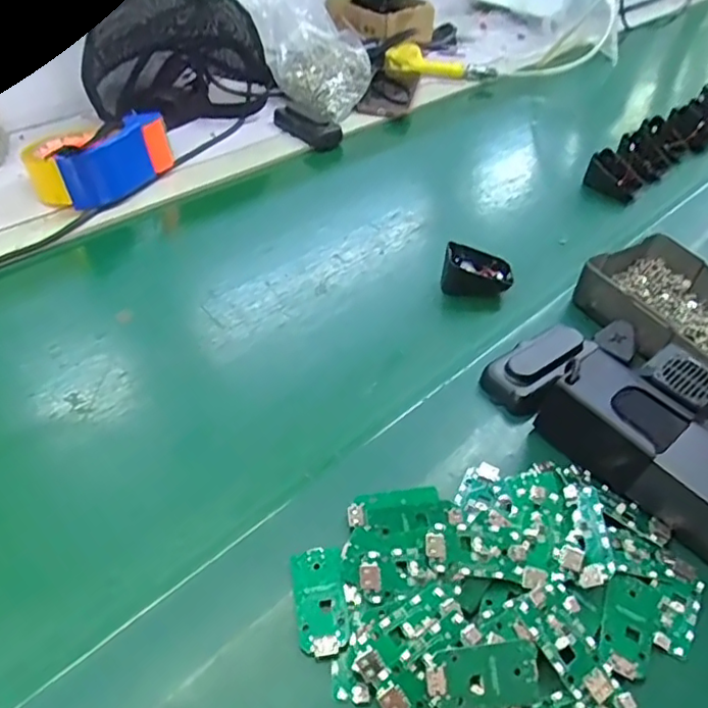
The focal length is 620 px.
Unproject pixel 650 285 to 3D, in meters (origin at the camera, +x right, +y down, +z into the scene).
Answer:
(0.295, -0.069, 0.618)

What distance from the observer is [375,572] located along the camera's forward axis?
1.190 feet

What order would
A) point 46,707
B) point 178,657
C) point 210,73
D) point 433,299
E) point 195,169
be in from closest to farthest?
point 46,707 → point 178,657 → point 433,299 → point 195,169 → point 210,73

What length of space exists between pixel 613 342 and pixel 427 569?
283mm

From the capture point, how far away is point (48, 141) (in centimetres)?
69.4

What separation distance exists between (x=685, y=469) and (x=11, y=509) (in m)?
0.633

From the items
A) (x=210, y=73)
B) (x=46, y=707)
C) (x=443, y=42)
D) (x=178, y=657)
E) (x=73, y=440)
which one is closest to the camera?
(x=46, y=707)

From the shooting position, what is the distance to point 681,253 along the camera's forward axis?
600mm

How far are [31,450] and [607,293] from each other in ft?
2.026

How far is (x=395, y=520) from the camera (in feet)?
1.328

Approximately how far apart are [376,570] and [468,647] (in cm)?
6.4

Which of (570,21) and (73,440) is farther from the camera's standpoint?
(570,21)

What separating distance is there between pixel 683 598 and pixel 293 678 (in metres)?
0.249

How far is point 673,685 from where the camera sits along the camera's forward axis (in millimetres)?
359

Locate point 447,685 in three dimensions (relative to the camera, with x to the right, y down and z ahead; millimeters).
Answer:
(49, 173, 325)

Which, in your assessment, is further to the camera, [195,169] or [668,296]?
[195,169]

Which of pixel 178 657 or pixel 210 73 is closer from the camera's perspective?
pixel 178 657

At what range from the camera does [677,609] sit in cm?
38.9

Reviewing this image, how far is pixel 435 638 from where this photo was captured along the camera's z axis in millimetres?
341

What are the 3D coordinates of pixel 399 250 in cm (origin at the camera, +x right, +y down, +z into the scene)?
(4.8, -11.0, 65.9)

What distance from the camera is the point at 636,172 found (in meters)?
0.785

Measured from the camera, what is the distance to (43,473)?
67.4 cm

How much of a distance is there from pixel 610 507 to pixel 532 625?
0.367 feet
